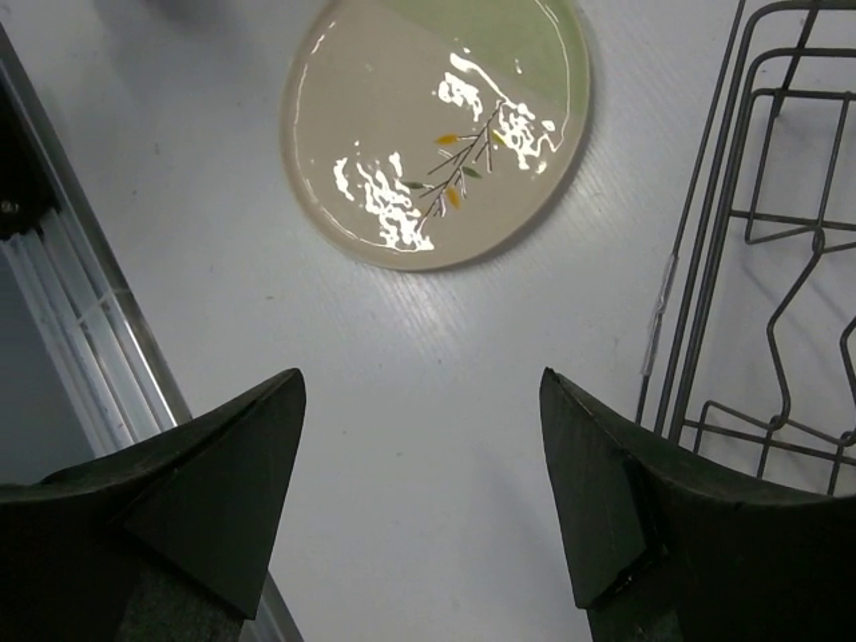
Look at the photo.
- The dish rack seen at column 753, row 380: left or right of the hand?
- Right.
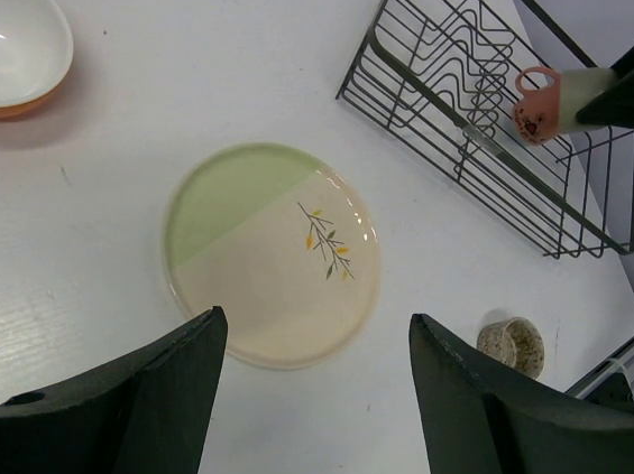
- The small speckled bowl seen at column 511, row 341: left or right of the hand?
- Right.
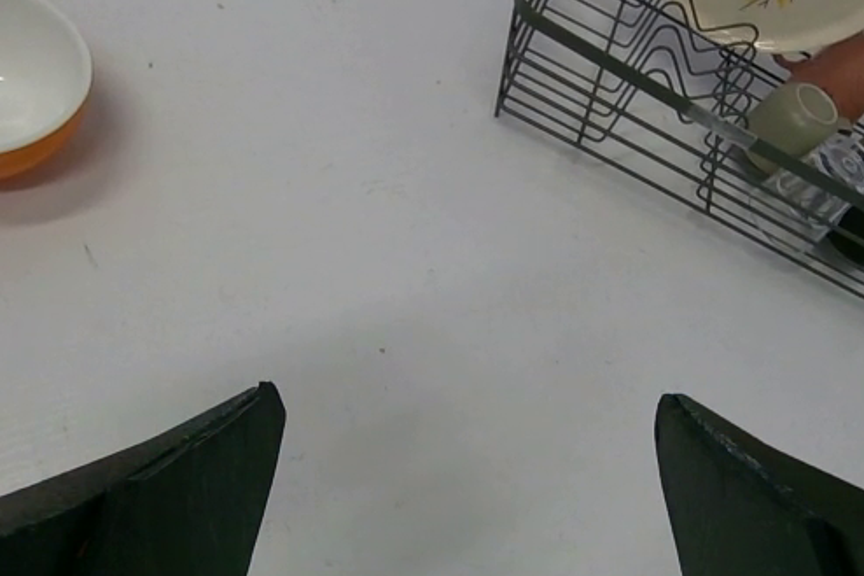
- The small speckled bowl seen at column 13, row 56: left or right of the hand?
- Left.
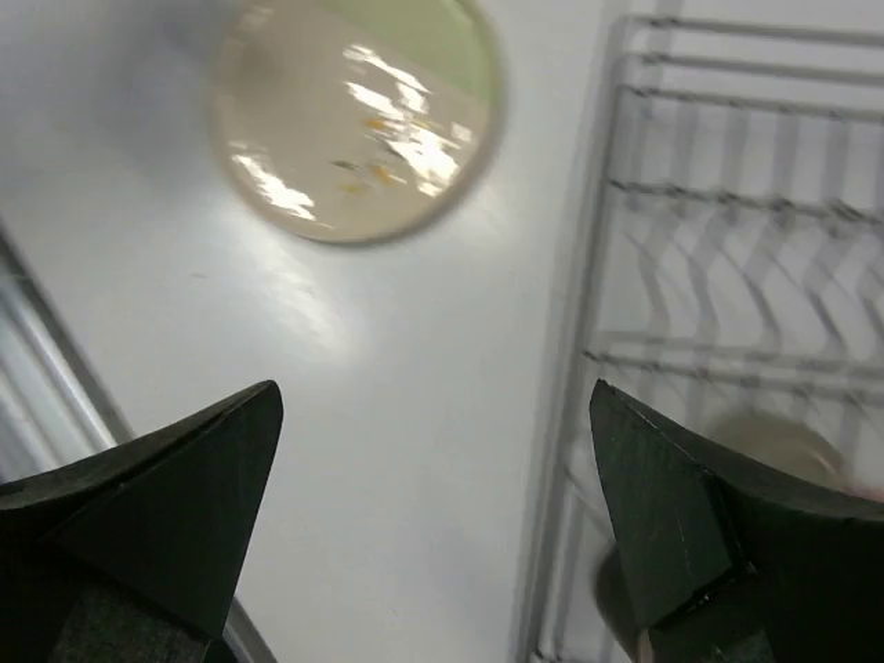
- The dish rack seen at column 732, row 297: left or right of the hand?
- Right.
